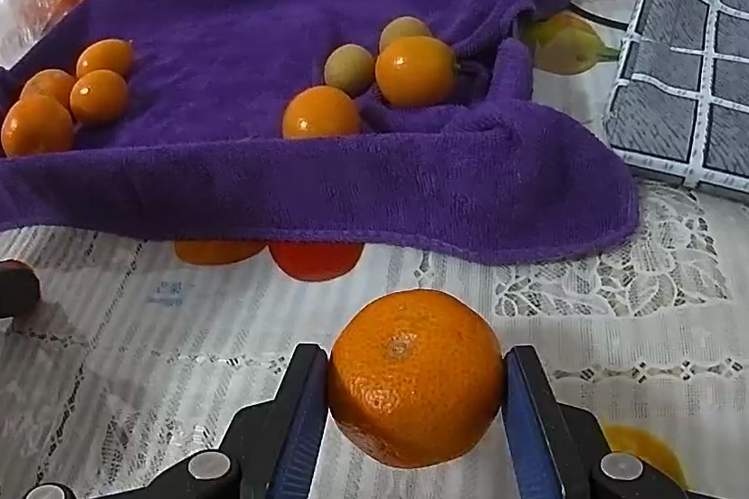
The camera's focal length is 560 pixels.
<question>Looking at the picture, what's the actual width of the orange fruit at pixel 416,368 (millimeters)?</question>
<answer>Best guess: 37 millimeters.</answer>
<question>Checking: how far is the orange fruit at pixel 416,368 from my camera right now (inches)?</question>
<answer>About 4.3 inches.</answer>
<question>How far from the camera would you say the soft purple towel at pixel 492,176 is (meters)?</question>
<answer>That's 0.174 meters.</answer>
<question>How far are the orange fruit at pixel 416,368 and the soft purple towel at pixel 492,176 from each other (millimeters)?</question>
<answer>Roughly 82 millimeters in a straight line.</answer>
